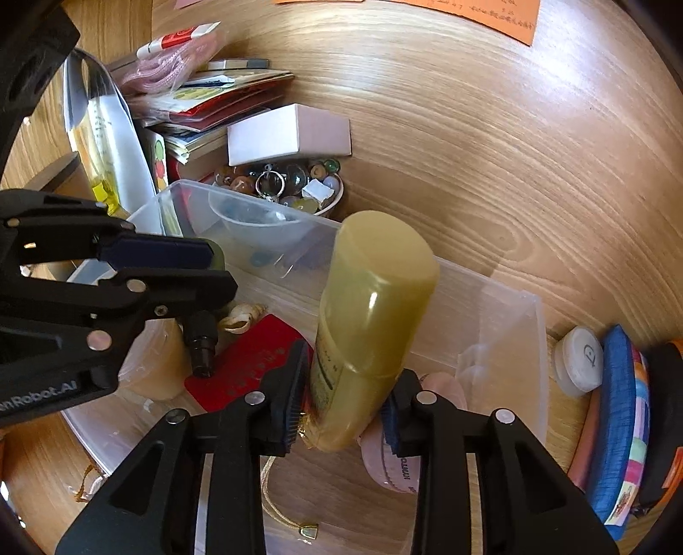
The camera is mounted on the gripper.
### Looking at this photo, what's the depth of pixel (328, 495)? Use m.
That's 0.113 meters.

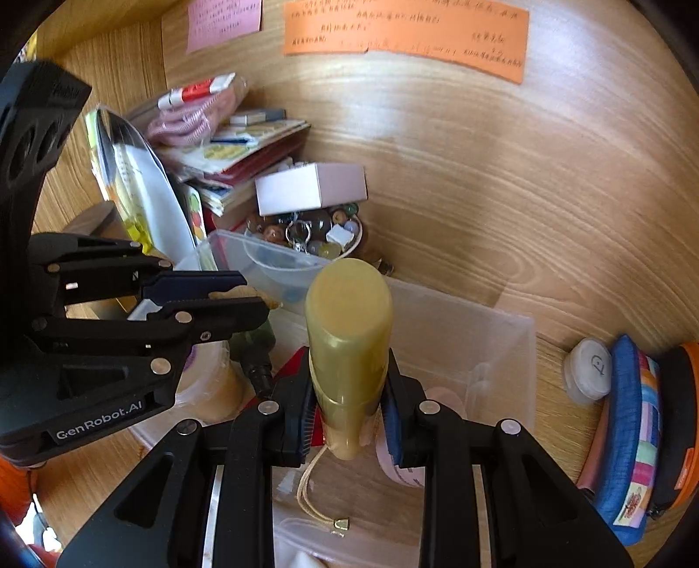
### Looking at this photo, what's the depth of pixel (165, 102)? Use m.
That's 0.182 meters.

